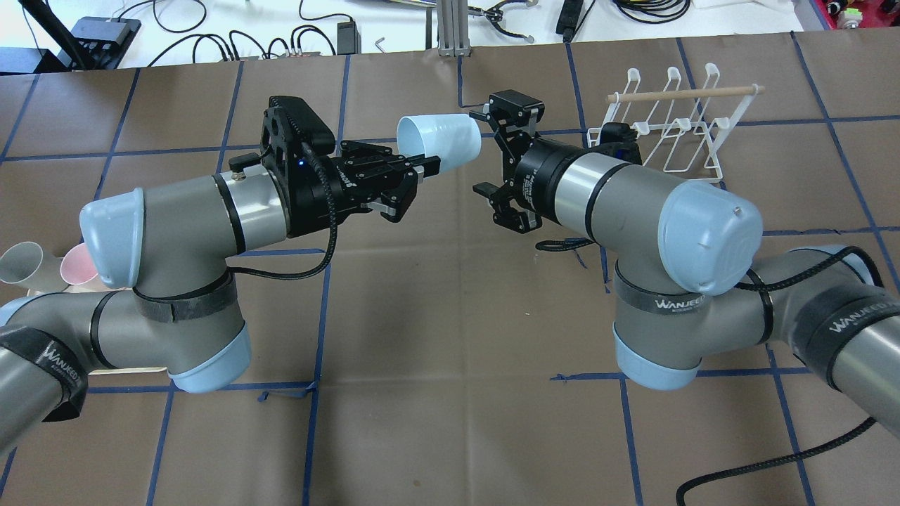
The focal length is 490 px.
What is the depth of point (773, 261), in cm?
43.1
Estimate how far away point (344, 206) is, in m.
0.479
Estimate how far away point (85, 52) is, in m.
1.228
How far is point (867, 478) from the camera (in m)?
0.700
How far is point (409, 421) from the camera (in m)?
0.768
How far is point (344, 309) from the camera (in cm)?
84.6
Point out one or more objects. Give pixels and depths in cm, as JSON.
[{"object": "black power strip", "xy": [569, 14], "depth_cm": 120.1}, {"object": "red parts bin", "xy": [875, 13], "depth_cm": 114.3}, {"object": "aluminium frame post", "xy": [452, 31], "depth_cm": 100.6}, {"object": "black power adapter", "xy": [348, 39], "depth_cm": 120.2}]
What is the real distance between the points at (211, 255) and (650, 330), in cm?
38.1
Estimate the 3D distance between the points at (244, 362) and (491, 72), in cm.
80.3
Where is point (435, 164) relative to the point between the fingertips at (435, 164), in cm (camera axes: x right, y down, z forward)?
0.1, 0.3, -1.5
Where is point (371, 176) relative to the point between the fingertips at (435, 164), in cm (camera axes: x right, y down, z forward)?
-6.3, 2.5, -6.7
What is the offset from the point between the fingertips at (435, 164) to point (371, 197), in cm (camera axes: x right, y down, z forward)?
-6.1, 4.7, -7.7
